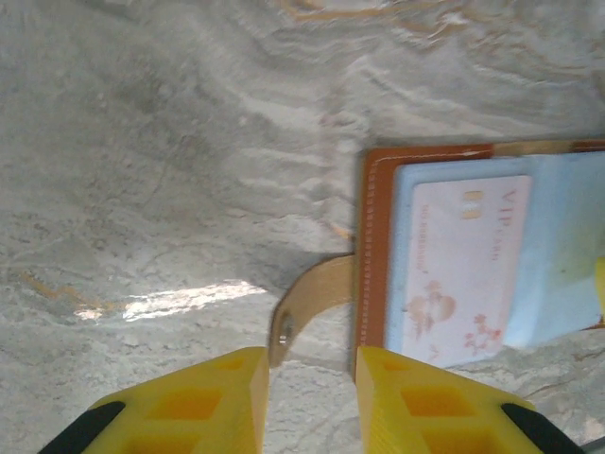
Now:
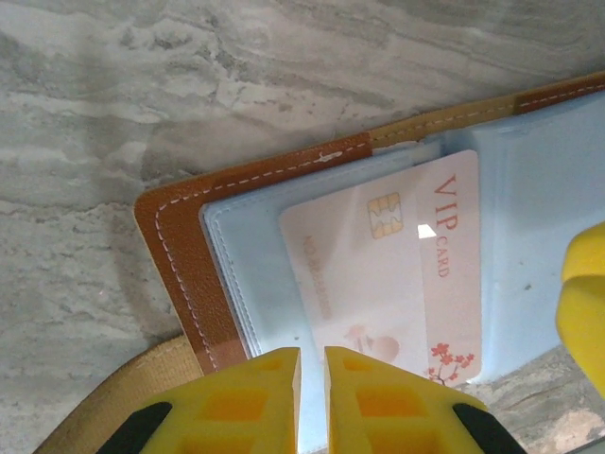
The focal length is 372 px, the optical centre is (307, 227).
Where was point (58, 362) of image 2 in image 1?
[239, 320]
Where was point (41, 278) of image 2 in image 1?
[245, 260]
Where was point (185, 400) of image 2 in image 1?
on the gripper
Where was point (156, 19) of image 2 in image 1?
[339, 111]
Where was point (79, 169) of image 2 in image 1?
[282, 193]
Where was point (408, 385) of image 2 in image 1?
on the gripper
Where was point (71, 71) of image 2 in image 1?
[291, 137]
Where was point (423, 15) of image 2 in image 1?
[479, 110]
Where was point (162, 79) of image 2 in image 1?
[335, 143]
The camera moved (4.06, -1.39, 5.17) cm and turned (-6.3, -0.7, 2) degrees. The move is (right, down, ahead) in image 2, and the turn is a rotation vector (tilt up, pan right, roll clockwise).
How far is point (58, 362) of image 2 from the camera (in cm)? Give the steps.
Same point in image 1: (239, 320)
Lens distortion: small
Without the rotation = (239, 320) rotated by (6.3, 0.7, -2) degrees = (248, 280)
Shift in x = 248 - 58 = 190 px
Pixels from centre = 248 - 307 = -59 px
Depth = (focal length × move right - pixels from centre × move ahead) / shift = (372 × 4.06 - (-59) × 5.17) / 190 = (1510.32 - (-305.03)) / 190 = 1815.35 / 190 = 9.6 cm
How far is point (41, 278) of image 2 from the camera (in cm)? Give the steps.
Same point in image 1: (245, 260)
Lens distortion: small
Without the rotation = (245, 260) rotated by (6.3, 0.7, -2) degrees = (250, 221)
Shift in x = 250 - 41 = 209 px
Pixels from centre = 250 - 307 = -57 px
Depth = (focal length × move right - pixels from centre × move ahead) / shift = (372 × 4.06 - (-57) × 5.17) / 209 = (1510.32 - (-294.69)) / 209 = 1805.01 / 209 = 8.6 cm
